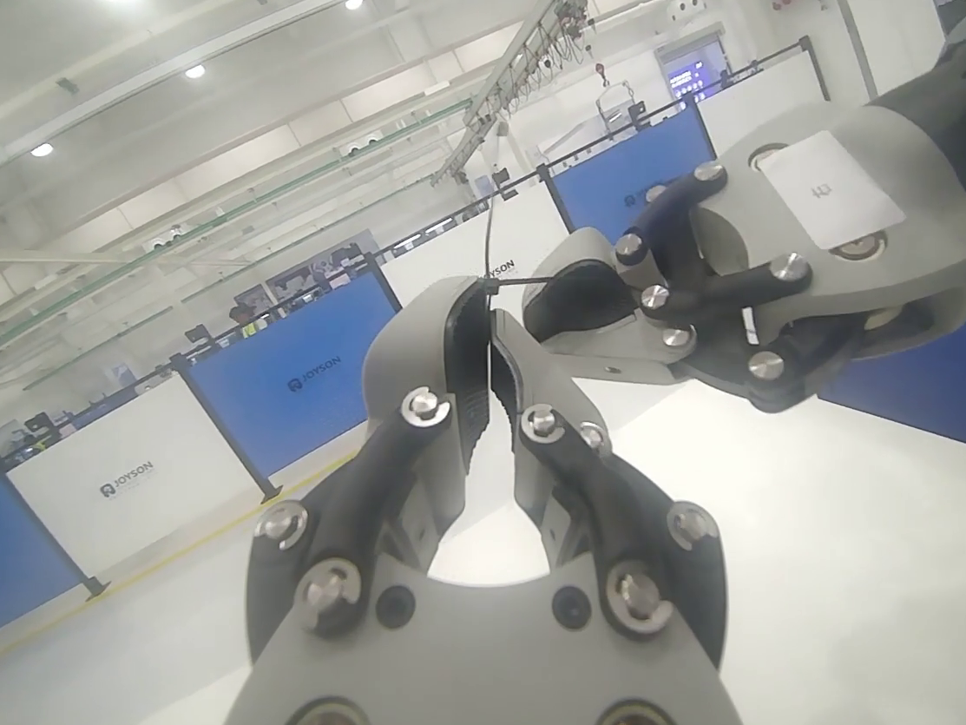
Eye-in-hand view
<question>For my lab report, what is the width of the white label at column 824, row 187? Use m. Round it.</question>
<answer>about 0.02 m</answer>
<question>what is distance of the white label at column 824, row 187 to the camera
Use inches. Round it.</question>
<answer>about 4 in</answer>
